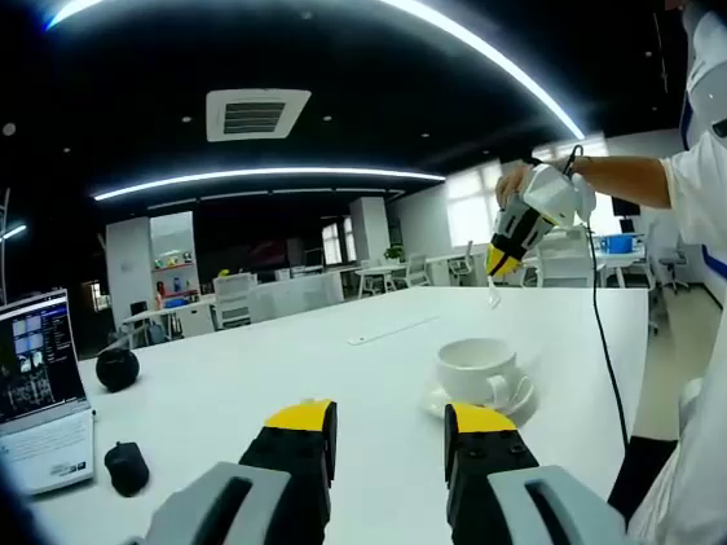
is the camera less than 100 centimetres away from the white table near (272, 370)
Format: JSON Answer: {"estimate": true}
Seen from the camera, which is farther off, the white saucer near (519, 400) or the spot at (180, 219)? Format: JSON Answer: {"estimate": "spot at (180, 219)"}
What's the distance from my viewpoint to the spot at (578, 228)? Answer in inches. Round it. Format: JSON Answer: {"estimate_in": 58}
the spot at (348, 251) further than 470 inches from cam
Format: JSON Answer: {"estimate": false}
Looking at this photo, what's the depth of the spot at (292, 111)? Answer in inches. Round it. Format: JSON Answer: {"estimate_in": 89}
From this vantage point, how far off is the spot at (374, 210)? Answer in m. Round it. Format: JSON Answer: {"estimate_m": 5.84}
